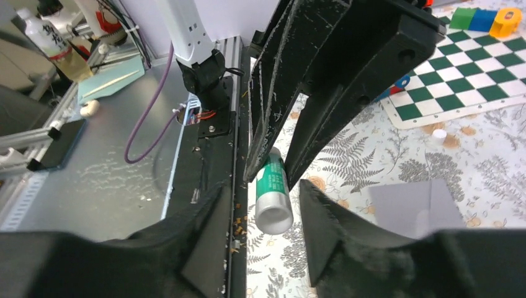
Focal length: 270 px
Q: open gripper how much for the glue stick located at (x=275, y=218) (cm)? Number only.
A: 1.8
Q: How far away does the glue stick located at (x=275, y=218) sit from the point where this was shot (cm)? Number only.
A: 13.7
